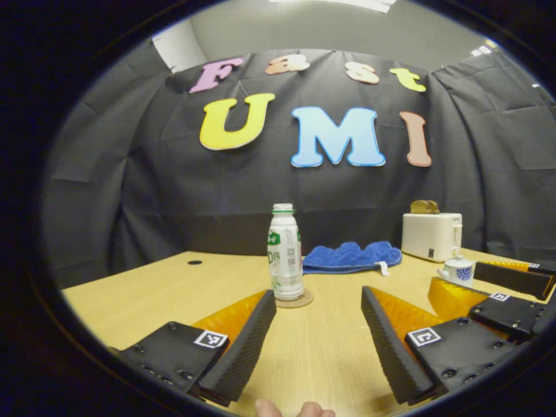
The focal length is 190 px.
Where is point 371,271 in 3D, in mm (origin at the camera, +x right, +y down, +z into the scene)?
(252, 200, 437)

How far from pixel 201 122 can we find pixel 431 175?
42.71 inches

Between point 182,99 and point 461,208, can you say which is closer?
point 461,208

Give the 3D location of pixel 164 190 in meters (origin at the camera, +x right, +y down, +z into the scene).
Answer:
(-0.520, -0.093, 0.722)

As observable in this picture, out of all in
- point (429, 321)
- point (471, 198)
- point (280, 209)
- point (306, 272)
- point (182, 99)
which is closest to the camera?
point (429, 321)

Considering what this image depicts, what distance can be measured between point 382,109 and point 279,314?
0.945m

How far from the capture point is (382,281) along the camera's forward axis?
1.185 feet

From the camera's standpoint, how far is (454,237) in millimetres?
366

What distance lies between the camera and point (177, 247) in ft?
2.445

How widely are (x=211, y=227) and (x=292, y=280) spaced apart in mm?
489

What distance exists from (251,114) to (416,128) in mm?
761

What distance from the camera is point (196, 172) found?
2.323ft

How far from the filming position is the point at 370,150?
2.092ft

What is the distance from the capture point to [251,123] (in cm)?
69.1

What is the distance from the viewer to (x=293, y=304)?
12.17 inches

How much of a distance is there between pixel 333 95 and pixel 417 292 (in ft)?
2.887

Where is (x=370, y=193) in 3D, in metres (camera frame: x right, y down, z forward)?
(0.351, -0.069, 0.640)

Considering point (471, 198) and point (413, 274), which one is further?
point (471, 198)

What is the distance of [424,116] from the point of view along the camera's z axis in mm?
615

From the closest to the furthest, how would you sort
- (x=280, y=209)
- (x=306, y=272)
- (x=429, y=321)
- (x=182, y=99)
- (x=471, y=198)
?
(x=429, y=321) → (x=280, y=209) → (x=306, y=272) → (x=471, y=198) → (x=182, y=99)

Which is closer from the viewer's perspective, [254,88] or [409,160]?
[409,160]

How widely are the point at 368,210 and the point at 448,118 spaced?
2.783ft

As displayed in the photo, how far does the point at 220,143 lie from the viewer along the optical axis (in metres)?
0.700
